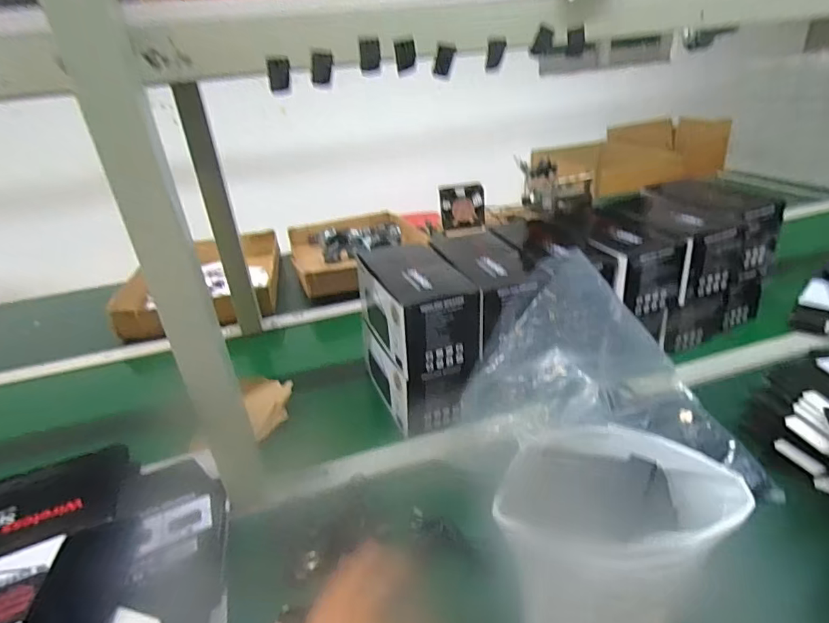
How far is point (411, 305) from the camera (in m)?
0.600
